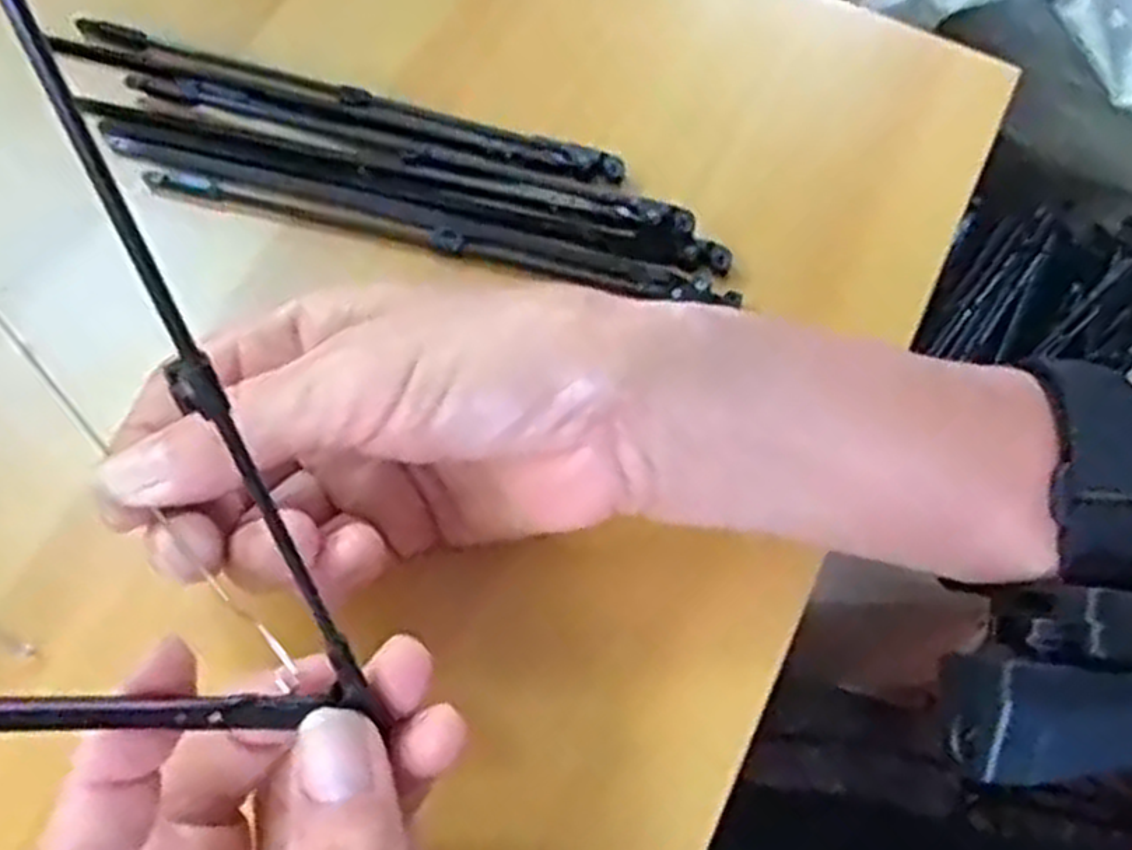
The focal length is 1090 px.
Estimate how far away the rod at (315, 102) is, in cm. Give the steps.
Edge pixels: (84, 36), (625, 178)
Real span ≈ 17.0 cm
Apparent span = sqrt((625 - 84)^2 + (178 - 36)^2) = 559 px
Depth = focal length * real span / apparent span = 1090 * 17.0 / 559 = 33.1 cm
